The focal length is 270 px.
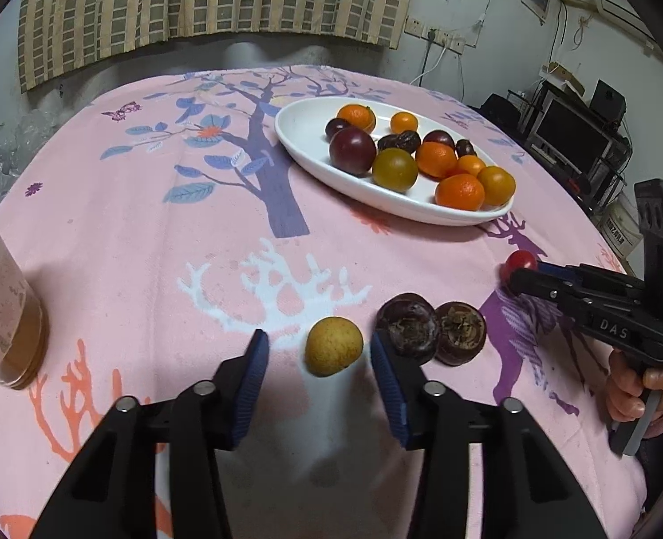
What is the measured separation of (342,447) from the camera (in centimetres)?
10.3

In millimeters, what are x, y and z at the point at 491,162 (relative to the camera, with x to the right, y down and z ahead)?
(196, -128, 272)

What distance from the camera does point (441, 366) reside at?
0.14 m

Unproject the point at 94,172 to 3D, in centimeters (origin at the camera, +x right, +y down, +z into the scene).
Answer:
(-22.7, -9.5, 17.7)

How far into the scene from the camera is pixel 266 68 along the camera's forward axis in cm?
45.4

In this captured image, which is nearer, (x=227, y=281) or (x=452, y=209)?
(x=227, y=281)

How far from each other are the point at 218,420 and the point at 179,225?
0.461 feet

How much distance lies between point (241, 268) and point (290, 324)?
45 mm

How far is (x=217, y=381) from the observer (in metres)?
0.08

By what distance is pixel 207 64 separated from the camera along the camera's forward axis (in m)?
0.68

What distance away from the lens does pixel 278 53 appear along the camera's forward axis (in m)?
0.74

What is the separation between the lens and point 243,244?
0.536 ft

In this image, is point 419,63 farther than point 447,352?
Yes

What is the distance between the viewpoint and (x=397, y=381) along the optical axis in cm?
8.3

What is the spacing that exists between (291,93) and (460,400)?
0.43 meters

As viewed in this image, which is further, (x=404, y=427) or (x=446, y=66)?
(x=446, y=66)

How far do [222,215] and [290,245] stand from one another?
54 mm

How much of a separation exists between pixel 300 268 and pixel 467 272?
0.401 feet

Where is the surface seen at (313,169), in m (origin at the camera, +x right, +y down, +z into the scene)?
(-0.013, -0.072, 0.189)

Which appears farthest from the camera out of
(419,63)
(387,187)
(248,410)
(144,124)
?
(419,63)

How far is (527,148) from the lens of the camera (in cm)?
86.7

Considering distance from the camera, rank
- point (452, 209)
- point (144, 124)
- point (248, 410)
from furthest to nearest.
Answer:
point (144, 124) → point (452, 209) → point (248, 410)

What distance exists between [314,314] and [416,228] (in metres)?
0.11
